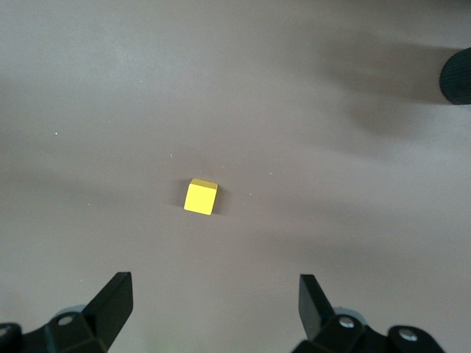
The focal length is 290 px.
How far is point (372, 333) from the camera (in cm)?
10.6
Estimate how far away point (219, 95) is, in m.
0.519
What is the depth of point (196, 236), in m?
0.574
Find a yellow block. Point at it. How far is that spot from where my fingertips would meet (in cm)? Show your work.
Where the fingertips would meet: pixel (218, 281), depth ≈ 16.4 cm
Yellow block: pixel (201, 196), depth ≈ 50.6 cm
Ahead = object depth - fingertip depth = 50.6 - 16.4 = 34.2 cm
Right of the fingertips ≈ -5.3 cm
Down from the fingertips ≈ -2.6 cm
Distance = sqrt(ahead^2 + right^2 + down^2) = sqrt(34.2^2 + (-5.3)^2 + (-2.6)^2) = 34.7 cm
